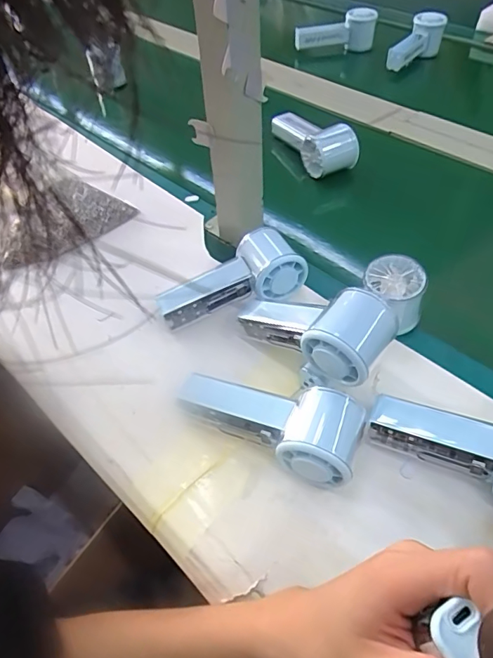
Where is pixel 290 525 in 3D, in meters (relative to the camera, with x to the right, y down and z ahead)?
(0.033, 0.147, 0.356)

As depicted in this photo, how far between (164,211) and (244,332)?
214mm

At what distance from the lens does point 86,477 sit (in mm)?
1047

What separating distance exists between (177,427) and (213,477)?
5.4 cm

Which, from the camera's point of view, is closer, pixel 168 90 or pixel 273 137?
pixel 168 90

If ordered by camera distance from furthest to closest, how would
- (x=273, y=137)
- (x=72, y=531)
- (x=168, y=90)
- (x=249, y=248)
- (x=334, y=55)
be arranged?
(x=72, y=531), (x=334, y=55), (x=273, y=137), (x=249, y=248), (x=168, y=90)

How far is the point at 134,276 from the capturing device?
52.7 cm

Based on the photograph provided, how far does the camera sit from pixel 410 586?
0.661 ft

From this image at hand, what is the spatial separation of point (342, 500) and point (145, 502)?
0.152 m

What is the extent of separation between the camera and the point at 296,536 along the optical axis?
34.9cm

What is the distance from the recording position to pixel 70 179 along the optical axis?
575 millimetres

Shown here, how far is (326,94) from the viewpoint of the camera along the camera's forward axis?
0.785m

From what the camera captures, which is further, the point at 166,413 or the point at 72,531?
the point at 72,531

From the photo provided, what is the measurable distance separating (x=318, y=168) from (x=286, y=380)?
36.3 cm

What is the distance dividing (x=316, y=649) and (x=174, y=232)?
0.441m

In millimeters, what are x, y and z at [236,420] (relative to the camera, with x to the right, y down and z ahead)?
(-8, 73, 382)

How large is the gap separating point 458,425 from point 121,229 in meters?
0.420

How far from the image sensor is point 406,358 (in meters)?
0.446

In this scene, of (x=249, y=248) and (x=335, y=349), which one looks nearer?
(x=335, y=349)

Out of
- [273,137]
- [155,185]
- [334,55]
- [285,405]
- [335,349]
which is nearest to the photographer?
[335,349]

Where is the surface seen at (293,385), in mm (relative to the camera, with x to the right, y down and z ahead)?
(43, 52, 434)

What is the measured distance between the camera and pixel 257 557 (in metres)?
0.339

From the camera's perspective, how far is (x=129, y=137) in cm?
53.4
